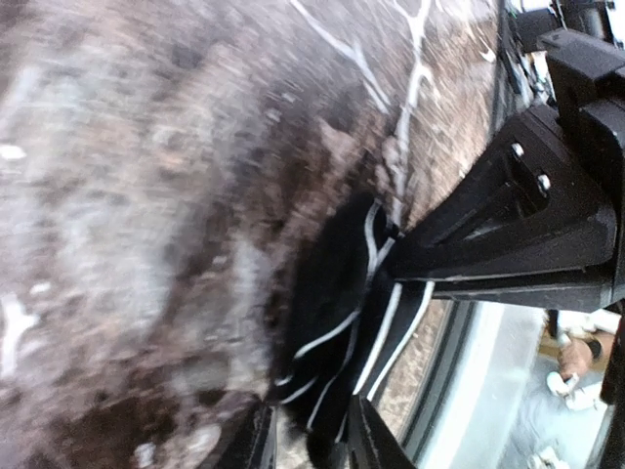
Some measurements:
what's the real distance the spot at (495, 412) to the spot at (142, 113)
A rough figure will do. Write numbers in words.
Four hundred thirty-six millimetres
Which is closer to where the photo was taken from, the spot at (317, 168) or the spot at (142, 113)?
The spot at (142, 113)
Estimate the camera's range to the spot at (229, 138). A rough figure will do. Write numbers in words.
Eighty-five millimetres
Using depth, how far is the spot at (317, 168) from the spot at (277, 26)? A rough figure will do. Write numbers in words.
Forty-nine millimetres
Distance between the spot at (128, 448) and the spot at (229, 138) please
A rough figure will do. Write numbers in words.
Eighty-seven millimetres
